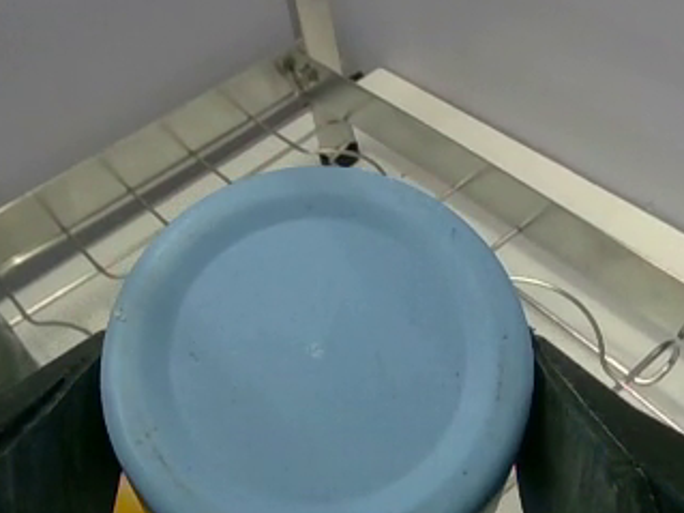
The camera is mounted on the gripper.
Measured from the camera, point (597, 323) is 37.2 centimetres away.
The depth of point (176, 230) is 12.7 centimetres.
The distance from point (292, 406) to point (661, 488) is 4.9 centimetres.
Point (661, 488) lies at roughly 8.1 centimetres from the camera.
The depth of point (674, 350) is 32.4 centimetres.
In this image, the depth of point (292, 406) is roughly 11.3 centimetres.
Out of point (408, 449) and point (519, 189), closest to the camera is point (408, 449).
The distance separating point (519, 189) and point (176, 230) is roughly 25.1 centimetres.
